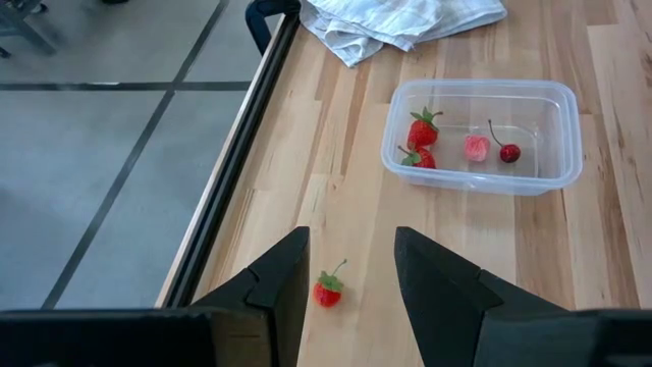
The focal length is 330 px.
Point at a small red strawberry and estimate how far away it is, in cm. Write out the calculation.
Location: (327, 291)
Edges: (318, 280), (342, 284)
Apparent size = sqrt((342 - 318)^2 + (284 - 280)^2) = 24 px
Physical size ≈ 2.4 cm
Depth = focal length * physical size / apparent size = 330 * 2.4 / 24 = 33.0 cm
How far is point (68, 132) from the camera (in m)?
2.068
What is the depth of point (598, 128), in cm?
34.2
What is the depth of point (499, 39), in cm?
43.5
